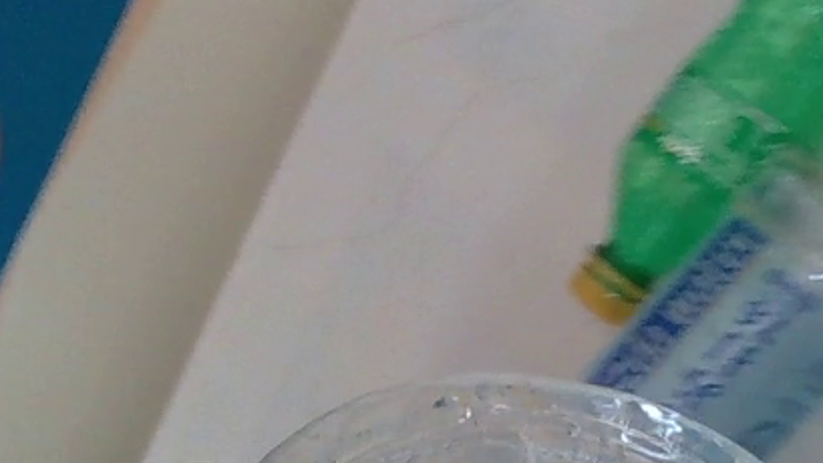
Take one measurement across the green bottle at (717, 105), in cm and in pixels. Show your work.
Actual span ≈ 5.0 cm
Edge pixels: (676, 76), (790, 159)
Span in pixels = √((790 - 676)² + (159 - 76)²) = 141 px
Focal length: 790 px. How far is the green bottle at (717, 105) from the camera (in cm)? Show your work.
Distance = focal length × actual span / span in pixels = 790 × 5.0 / 141 = 28.0 cm
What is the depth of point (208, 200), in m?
0.649
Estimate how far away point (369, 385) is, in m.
0.448
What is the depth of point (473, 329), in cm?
40.4
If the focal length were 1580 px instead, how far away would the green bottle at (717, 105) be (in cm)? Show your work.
Distance = focal length × actual span / span in pixels = 1580 × 5.0 / 141 = 56.0 cm
